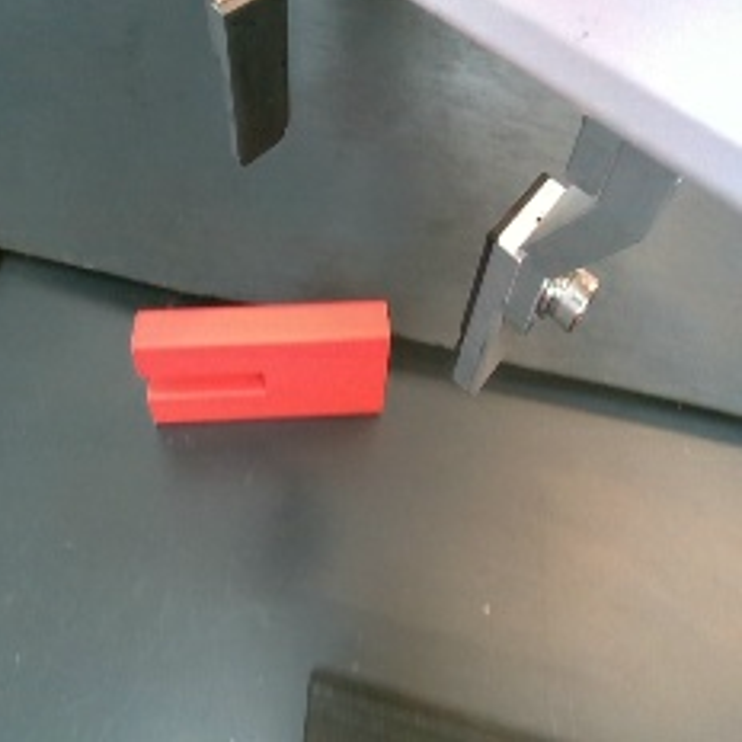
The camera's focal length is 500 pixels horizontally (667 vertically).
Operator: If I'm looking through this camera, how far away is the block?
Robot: 20.0 cm, roughly.
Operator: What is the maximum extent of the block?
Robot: Maybe 9.9 cm.
